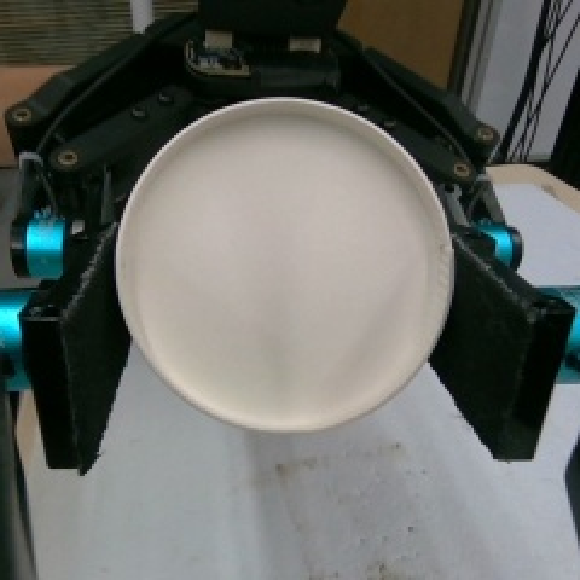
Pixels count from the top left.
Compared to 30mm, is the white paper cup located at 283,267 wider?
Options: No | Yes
Yes

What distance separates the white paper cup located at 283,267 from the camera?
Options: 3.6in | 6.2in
3.6in

